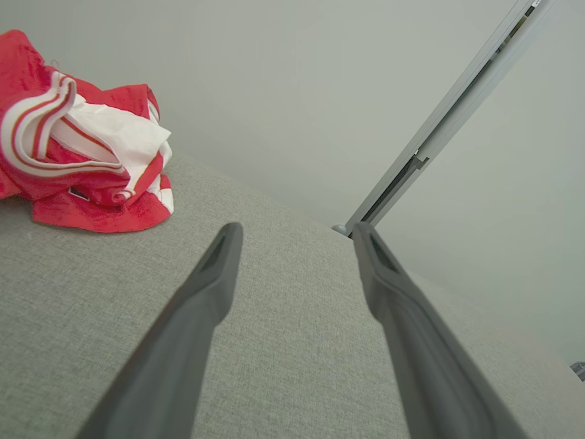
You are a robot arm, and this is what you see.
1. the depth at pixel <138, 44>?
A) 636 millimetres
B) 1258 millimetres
A
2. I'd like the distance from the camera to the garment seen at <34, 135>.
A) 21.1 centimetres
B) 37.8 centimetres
A
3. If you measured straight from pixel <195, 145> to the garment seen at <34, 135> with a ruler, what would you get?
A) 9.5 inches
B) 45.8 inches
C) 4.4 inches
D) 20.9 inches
D
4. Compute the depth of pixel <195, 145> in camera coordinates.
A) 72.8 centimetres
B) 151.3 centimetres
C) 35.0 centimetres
A
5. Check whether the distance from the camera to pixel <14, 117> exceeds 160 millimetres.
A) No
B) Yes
B
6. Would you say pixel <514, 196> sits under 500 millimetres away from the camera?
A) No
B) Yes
A
